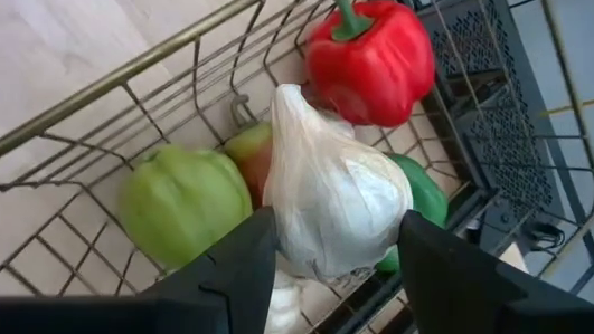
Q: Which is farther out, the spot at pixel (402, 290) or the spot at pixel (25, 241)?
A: spot at pixel (402, 290)
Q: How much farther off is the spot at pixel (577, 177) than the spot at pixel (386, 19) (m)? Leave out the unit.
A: 1.613
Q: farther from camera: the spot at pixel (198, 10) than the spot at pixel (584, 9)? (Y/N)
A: N
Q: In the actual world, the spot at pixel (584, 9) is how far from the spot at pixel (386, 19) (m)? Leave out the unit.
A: 2.066
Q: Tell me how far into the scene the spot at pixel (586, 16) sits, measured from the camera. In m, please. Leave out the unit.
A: 1.675
